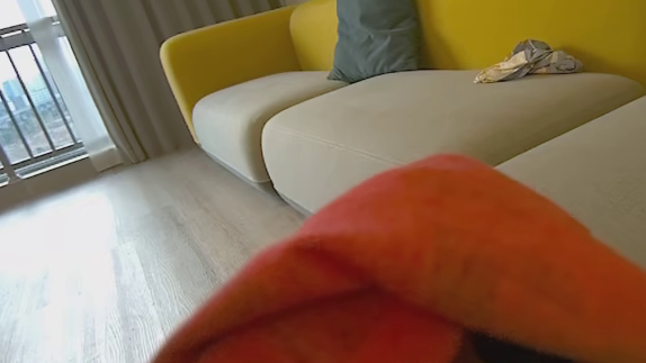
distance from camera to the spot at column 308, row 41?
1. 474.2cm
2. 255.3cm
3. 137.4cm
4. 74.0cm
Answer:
2
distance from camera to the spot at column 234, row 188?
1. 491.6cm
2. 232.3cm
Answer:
2
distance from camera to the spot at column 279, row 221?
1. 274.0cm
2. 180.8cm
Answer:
2
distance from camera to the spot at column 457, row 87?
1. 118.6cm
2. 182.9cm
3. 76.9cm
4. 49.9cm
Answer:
1
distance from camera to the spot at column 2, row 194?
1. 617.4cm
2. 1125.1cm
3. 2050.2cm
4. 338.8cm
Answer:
4
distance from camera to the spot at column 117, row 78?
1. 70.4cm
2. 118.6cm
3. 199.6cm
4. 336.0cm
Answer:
4
